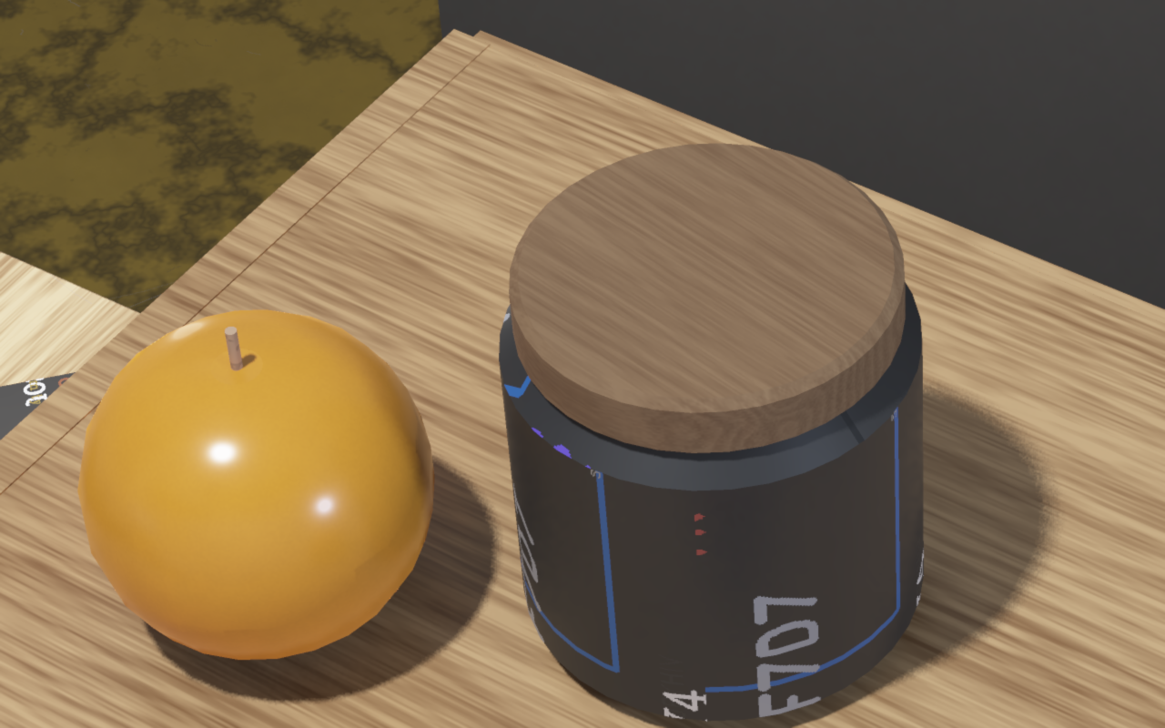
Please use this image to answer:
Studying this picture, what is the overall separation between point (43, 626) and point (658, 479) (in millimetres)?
161

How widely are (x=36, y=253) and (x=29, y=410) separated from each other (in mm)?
1161

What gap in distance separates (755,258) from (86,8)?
2.16m

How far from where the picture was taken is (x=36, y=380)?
157.0 cm

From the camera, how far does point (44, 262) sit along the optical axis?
2697 mm

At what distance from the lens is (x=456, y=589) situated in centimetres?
85.4

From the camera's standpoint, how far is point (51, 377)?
1.57 m

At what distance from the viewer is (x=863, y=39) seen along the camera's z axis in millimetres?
1828

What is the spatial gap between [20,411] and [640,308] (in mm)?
816

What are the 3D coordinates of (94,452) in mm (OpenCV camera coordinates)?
(-101, 18, 815)

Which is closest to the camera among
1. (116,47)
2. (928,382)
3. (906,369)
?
(906,369)

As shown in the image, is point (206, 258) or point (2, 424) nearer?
point (206, 258)

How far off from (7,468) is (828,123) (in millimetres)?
1030

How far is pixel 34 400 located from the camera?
1.56 m

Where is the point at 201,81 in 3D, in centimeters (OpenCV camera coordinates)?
(-27.4, -20.4, 282.7)

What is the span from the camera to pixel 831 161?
189.5cm

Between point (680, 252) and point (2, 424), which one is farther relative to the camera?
point (2, 424)

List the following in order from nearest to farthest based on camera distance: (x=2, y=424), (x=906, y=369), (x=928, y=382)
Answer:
(x=906, y=369) → (x=928, y=382) → (x=2, y=424)

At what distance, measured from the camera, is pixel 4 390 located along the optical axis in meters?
1.57

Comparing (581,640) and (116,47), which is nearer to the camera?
(581,640)

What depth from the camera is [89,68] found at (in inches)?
112.05

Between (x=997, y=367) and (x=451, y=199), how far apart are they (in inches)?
5.62

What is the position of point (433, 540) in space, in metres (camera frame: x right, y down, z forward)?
(-0.033, 0.039, 0.865)
